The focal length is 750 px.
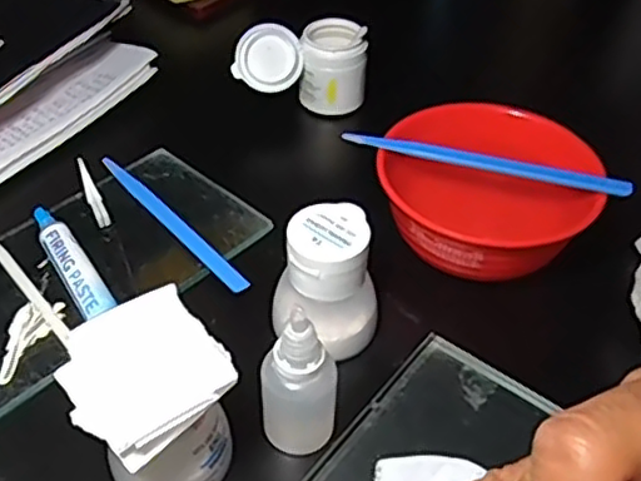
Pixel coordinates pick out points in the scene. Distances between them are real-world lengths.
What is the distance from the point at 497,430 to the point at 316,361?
87mm

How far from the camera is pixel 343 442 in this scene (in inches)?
12.64

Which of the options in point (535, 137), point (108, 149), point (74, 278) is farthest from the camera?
point (108, 149)

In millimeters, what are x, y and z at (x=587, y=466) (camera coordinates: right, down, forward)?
(57, 48, 165)

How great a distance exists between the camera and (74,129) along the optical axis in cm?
46.3

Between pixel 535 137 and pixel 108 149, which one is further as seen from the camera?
pixel 108 149

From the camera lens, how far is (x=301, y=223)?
335mm

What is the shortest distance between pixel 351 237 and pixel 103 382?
123mm

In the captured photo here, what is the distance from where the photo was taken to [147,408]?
0.852 feet

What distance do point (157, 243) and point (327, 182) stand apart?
0.500ft

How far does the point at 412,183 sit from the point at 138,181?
0.524 feet

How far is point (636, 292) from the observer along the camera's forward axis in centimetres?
36.3

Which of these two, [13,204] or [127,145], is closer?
[13,204]

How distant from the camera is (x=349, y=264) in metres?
0.323

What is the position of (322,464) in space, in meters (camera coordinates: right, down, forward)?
(0.000, 0.093, 0.315)

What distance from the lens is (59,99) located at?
1.573 feet

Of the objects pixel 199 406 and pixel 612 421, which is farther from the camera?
pixel 199 406

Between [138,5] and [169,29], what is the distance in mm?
42

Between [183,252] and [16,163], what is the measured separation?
0.416 ft

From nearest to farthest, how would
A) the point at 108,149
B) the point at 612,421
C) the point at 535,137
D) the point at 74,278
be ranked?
1. the point at 612,421
2. the point at 74,278
3. the point at 535,137
4. the point at 108,149

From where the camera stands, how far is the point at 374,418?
32.9 cm

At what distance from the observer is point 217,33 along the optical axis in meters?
0.592

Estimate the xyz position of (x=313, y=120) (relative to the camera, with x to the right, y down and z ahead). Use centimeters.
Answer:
(-0.5, -8.2, 50.8)
